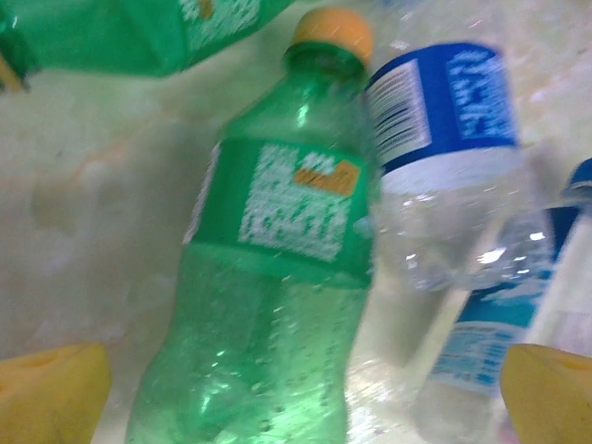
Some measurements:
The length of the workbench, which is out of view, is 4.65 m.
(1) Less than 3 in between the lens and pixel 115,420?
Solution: No.
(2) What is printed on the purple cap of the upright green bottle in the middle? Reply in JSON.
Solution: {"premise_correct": false, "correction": "The cap of the green bottle in the middle is orange, not purple."}
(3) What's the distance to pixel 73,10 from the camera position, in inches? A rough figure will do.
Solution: Approximately 4 in.
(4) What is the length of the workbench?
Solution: 4.65 m
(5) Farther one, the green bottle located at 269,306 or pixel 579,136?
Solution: Pixel 579,136.
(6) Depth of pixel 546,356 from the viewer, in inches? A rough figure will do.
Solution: Approximately 3 in.
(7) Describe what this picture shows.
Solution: Several plastic bottles, some green and some clear with blue labels, lie on a pale, marbled surface, with yellow gripper fingertips at the lower left and right edges.
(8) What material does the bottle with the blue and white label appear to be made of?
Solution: It appears to be made of clear, transparent plastic.
